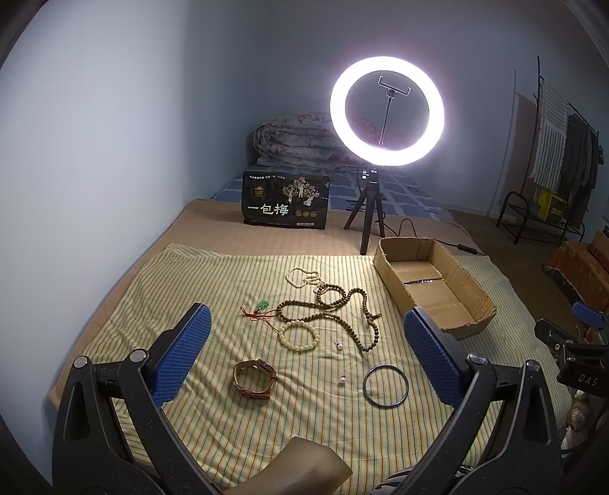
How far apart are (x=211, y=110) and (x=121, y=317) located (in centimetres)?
75.5

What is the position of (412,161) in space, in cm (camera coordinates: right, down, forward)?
(24.3, -18.0, 47.4)

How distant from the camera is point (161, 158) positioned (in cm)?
52.0

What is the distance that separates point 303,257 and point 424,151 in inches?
14.48

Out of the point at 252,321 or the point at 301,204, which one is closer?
the point at 252,321

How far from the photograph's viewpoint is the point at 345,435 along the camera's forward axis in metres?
0.210

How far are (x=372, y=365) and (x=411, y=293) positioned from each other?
0.193 meters

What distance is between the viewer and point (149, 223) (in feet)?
1.673

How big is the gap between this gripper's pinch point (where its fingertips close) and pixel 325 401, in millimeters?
216

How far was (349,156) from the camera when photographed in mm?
1256

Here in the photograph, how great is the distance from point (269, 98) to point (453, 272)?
1.579m

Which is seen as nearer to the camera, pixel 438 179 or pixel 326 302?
pixel 326 302

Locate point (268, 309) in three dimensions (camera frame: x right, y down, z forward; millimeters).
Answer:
(-65, 120, 392)

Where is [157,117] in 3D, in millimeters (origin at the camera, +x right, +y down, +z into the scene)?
(-382, -317, 452)

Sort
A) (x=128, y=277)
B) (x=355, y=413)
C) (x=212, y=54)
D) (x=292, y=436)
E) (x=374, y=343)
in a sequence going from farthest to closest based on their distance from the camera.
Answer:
(x=212, y=54) > (x=128, y=277) > (x=374, y=343) > (x=355, y=413) > (x=292, y=436)

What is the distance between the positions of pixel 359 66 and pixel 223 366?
61.0cm

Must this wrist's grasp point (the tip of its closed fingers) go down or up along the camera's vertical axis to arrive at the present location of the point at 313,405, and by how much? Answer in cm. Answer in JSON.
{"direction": "down", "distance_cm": 17.8}

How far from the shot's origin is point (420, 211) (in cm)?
87.0

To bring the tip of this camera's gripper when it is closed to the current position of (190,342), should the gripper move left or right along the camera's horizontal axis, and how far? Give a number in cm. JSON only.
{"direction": "left", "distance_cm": 4.8}

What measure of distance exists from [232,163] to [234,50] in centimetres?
56.6

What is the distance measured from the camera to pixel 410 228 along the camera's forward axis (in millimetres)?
692

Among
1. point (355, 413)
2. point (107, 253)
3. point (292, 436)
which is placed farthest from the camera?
point (107, 253)

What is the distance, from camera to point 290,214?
632mm

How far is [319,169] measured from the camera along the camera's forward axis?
4.160 feet

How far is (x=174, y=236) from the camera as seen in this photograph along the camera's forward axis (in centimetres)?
55.6

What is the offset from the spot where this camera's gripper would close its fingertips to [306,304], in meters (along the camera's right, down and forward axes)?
(0.003, 0.078, 0.272)

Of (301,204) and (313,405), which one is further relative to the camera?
(301,204)
